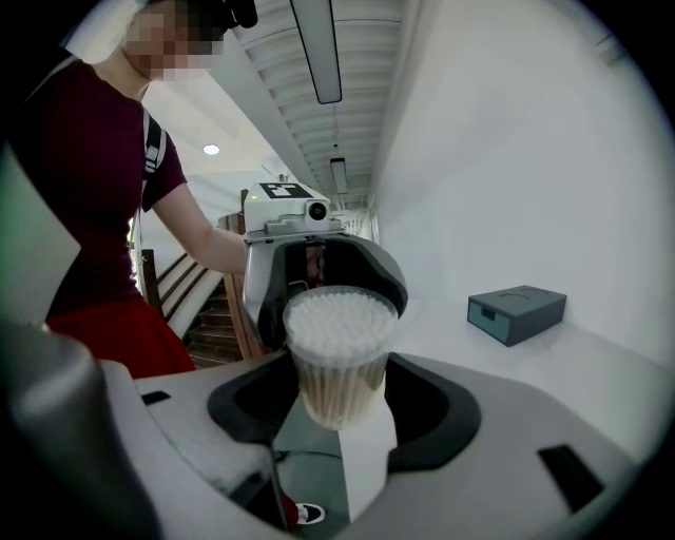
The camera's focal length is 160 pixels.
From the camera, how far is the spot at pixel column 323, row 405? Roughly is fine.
Around 8 cm
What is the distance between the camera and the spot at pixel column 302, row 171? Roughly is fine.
Around 236 cm
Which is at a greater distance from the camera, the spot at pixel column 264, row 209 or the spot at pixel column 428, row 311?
The spot at pixel column 428, row 311
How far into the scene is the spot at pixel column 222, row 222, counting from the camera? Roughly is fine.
Around 85 cm
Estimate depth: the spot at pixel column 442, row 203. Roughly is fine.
Around 75 cm
